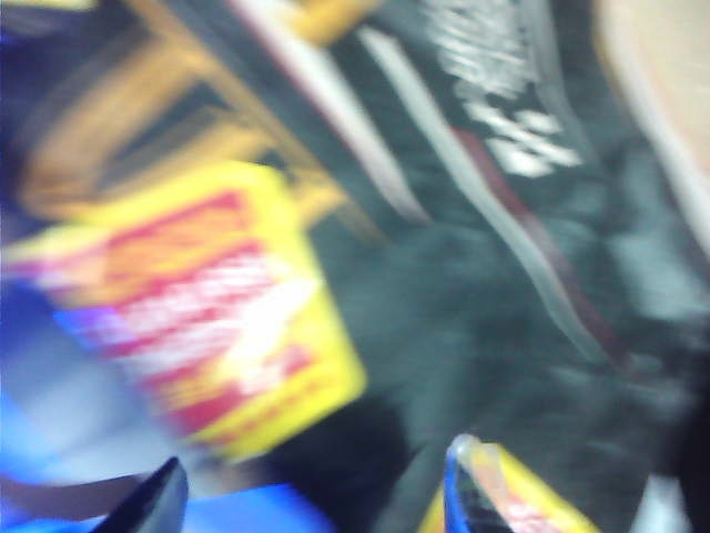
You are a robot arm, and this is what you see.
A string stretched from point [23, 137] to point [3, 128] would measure 0.006 m.
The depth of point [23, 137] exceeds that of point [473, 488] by 0.083 m.
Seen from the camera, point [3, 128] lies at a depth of 0.163 m.
